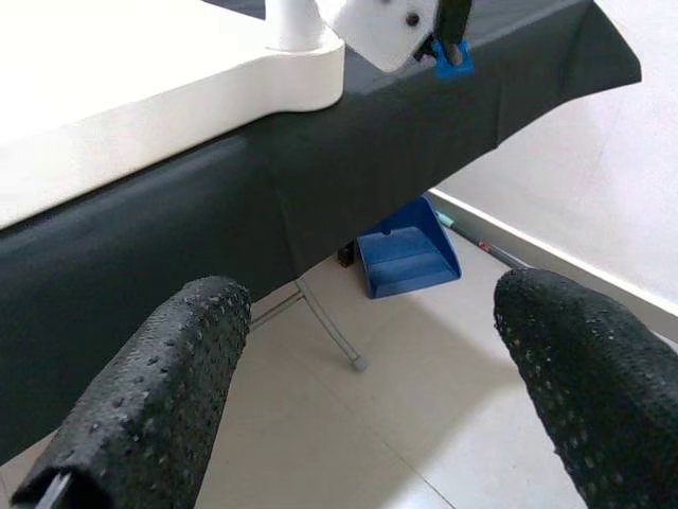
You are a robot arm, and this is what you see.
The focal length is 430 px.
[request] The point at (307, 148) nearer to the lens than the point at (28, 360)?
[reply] No.
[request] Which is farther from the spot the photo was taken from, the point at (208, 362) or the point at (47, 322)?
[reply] The point at (47, 322).
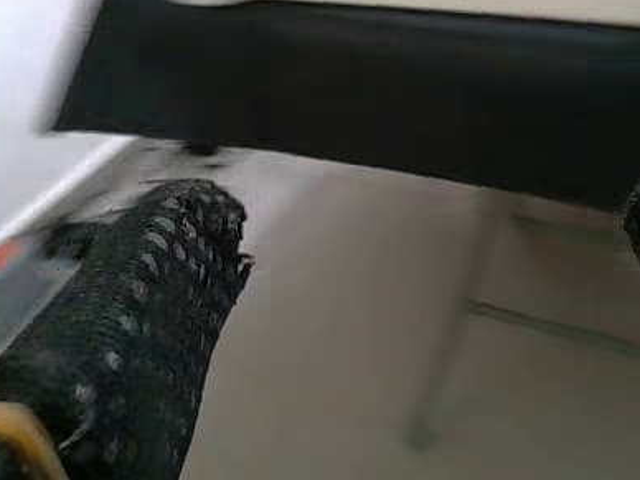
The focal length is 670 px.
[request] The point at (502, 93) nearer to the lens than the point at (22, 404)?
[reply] No.
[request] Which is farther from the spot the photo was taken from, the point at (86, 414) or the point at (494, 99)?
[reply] The point at (494, 99).
